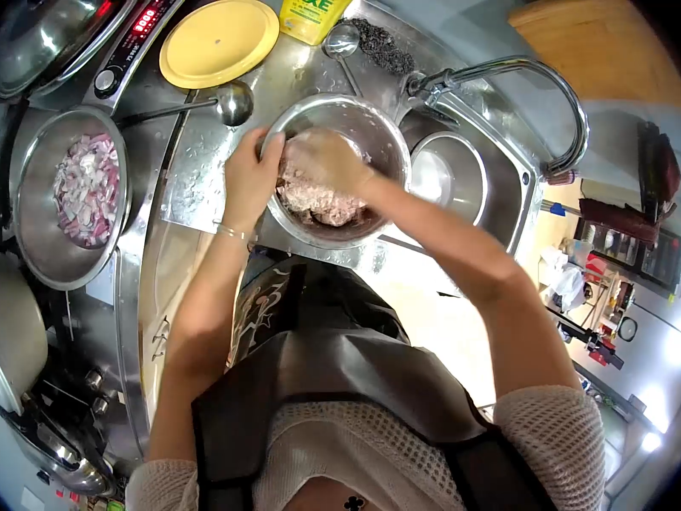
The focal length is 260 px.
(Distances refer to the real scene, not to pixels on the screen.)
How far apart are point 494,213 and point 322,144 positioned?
678mm

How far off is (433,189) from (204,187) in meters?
0.55

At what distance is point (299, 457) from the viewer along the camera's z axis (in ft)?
0.45

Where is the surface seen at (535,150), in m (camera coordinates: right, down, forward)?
(0.562, -0.301, 0.547)

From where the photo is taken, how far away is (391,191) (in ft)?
0.98

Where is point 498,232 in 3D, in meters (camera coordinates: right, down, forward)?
(0.535, -0.079, 0.768)

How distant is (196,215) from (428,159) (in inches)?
22.37

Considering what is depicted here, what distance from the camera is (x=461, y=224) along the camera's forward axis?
272 mm

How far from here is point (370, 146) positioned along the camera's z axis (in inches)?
15.75

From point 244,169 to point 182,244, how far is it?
45.1 centimetres

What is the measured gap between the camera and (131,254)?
32.4cm

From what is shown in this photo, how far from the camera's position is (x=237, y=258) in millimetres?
282

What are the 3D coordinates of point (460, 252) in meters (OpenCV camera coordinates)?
(0.125, -0.003, 0.251)

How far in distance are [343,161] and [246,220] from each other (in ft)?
0.43

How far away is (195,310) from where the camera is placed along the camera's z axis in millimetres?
244

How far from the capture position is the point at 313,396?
0.13m

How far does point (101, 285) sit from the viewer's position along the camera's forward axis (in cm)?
30.7
